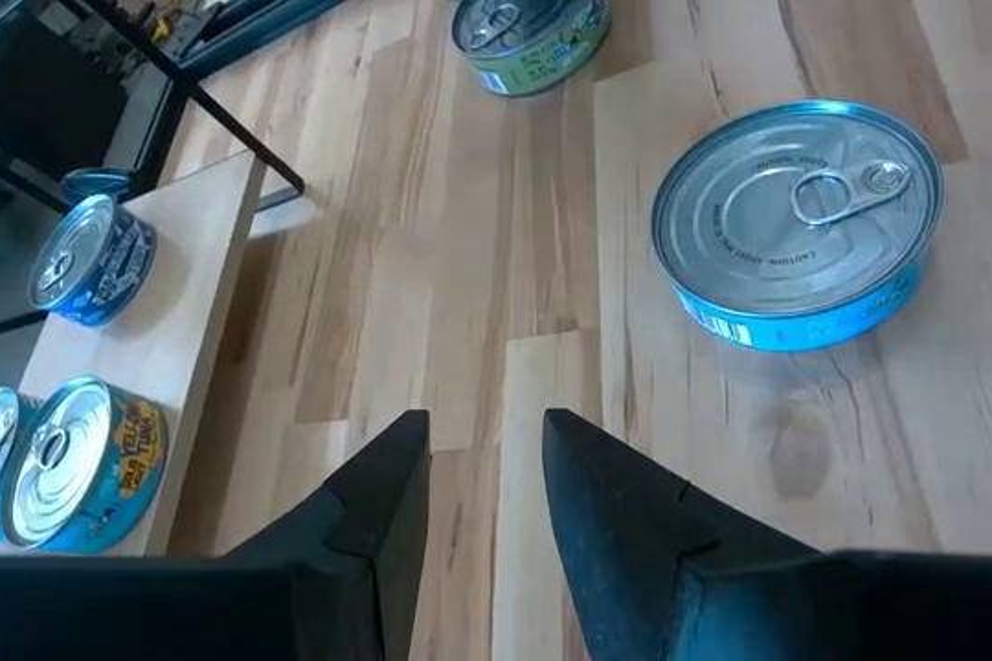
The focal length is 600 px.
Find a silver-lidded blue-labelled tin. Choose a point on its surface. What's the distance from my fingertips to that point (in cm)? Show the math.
Where the fingertips would meet: pixel (494, 439), depth ~ 11.0 cm
Silver-lidded blue-labelled tin: pixel (796, 212), depth ~ 19.7 cm
Forward = object depth - fingertip depth = 19.7 - 11.0 = 8.7 cm
Right of the fingertips ~ 10.9 cm
Down from the fingertips ~ -6.0 cm
Straight-line distance = sqrt(forward**2 + right**2 + down**2) = sqrt(8.7**2 + 10.9**2 + (-6.0)**2) = 15.2 cm
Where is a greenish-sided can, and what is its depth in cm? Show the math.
Location: (528, 39)
Edge pixels: (458, 48), (597, 48)
Size in pixels = 597 - 458 = 139 px
True size ~ 7.6 cm
Depth = focal length * true size / size in pixels = 600 * 7.6 / 139 = 32.8 cm
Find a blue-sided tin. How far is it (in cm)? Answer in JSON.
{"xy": [87, 465], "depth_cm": 27.7}
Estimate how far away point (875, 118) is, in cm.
19.4
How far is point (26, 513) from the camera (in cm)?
29.0
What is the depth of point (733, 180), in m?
0.21
